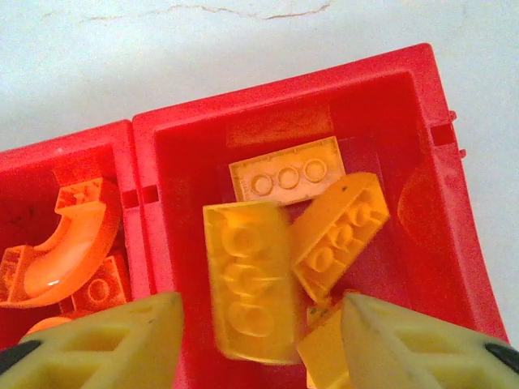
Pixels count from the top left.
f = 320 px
- The red tray at (422, 263) lands on which side, right or left, if the image is flipped side-to-side?
a. right
b. left
- b.
- Measuring x from the photo's centre, increasing to the left, is the red tray at (422, 263)'s horizontal error positive or negative?
a. positive
b. negative
- b.
